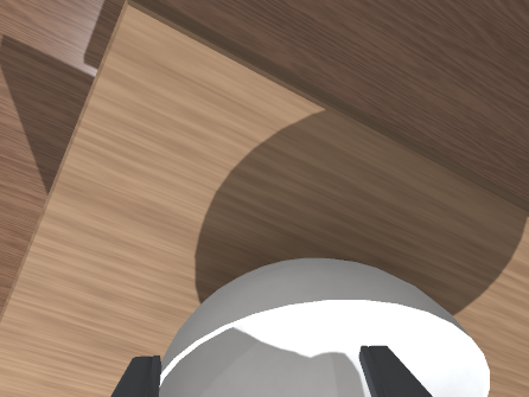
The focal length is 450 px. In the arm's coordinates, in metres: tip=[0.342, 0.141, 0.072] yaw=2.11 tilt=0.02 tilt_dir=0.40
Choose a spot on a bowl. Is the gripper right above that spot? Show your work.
Bowl: at (317, 335)
Going straight down, the gripper lands at: (239, 153)
Offset right in the picture ≈ 0.055 m
Offset up in the picture ≈ -0.153 m
Picture right, in the arm's axes = (cos(yaw), sin(yaw)) = (cos(2.11), sin(2.11)) = (-0.513, 0.858)
Picture up, in the arm's axes = (-sin(yaw), cos(yaw)) = (-0.858, -0.513)
Move = offset right × picture right + offset up × picture up = 0.055 × (-0.513, 0.858) + (-0.153) × (-0.858, -0.513) = (0.103, 0.126) m
Target = tip + move = (0.342, 0.141) + (0.103, 0.126) = (0.445, 0.267) m
Length of the move = √(0.103² + 0.126²) = 0.163 m
Lined up (within 0.02 m)? 0.163 ≥ 0.02, so no
